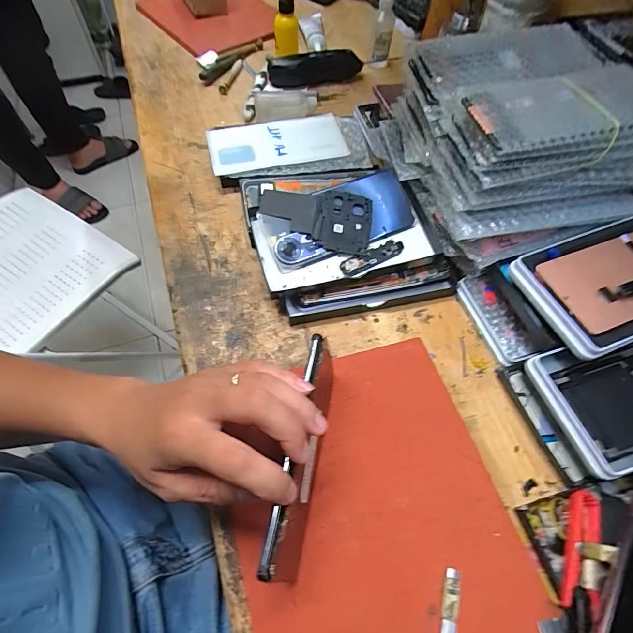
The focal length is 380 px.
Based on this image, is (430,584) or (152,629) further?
(152,629)

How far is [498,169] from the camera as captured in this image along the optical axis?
1.031ft

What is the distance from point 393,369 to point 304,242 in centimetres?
15.1

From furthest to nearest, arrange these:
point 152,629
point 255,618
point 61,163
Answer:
point 61,163 > point 152,629 > point 255,618

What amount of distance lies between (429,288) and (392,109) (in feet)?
0.698

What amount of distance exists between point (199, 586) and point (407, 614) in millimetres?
242

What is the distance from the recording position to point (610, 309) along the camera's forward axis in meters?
0.310

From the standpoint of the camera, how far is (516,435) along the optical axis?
1.062 feet

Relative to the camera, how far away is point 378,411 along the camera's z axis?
1.072 feet

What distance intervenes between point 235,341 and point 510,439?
0.254 metres

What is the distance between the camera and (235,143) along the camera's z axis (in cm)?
45.4

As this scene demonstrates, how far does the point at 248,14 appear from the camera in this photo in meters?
0.670

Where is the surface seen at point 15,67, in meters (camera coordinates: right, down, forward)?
(-0.841, -0.693, 1.054)

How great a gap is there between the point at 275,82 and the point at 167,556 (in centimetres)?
61.9

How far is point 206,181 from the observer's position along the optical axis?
46.1 cm

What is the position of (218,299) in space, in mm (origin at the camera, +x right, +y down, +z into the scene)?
(-99, -17, 380)

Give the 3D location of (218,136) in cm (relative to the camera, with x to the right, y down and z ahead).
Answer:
(-11.9, -21.7, 46.4)

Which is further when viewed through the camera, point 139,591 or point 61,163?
point 61,163

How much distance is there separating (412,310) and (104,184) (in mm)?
1352

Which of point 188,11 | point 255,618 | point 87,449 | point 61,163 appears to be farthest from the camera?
point 61,163

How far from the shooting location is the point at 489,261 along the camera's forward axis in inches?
14.03

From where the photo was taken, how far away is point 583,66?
350mm

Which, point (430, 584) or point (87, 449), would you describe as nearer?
point (430, 584)
